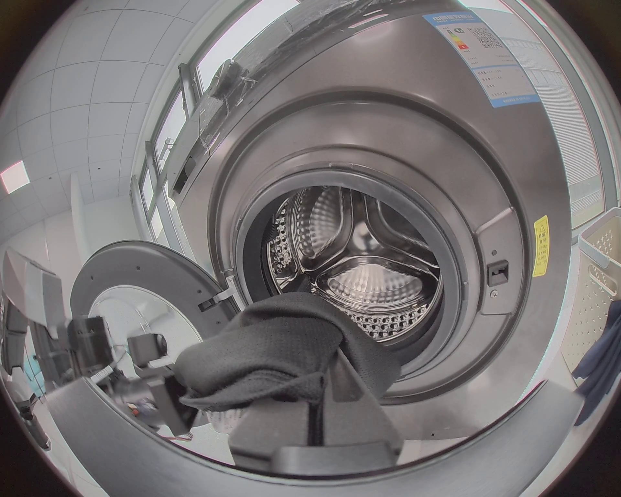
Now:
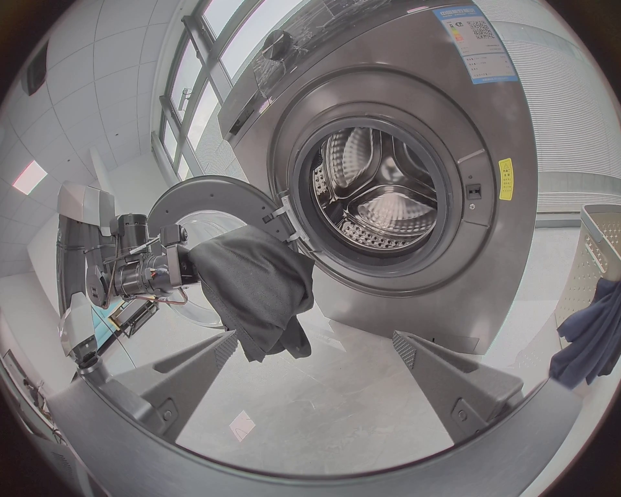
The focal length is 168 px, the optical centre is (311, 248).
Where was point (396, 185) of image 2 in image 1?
[372, 255]
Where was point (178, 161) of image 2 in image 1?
[152, 212]
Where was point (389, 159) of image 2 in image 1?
[362, 224]
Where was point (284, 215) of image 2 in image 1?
[230, 299]
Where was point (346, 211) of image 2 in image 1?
[315, 285]
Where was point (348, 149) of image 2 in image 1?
[317, 215]
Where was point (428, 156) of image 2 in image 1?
[432, 227]
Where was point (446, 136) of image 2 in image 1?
[458, 193]
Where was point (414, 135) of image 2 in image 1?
[410, 195]
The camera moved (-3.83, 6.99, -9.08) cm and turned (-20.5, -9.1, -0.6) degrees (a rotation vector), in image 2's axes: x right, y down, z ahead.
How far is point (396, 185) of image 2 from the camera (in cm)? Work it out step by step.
In image 1: (372, 255)
Lens distortion: too large to triangulate
Estimated depth ≈ 48.3 cm
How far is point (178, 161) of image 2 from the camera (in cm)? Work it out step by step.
In image 1: (152, 212)
Lens distortion: too large to triangulate
Estimated depth ≈ 230.2 cm
